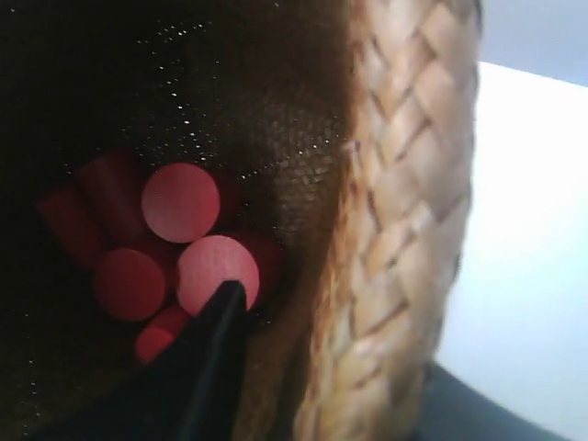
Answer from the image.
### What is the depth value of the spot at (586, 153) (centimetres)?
49.4 centimetres

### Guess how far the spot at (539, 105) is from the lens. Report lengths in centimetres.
52.4 centimetres

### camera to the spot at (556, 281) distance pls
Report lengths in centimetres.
42.8 centimetres

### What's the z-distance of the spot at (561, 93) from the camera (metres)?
0.533 metres

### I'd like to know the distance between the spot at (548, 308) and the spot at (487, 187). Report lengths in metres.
0.128 metres

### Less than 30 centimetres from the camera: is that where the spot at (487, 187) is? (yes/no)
no

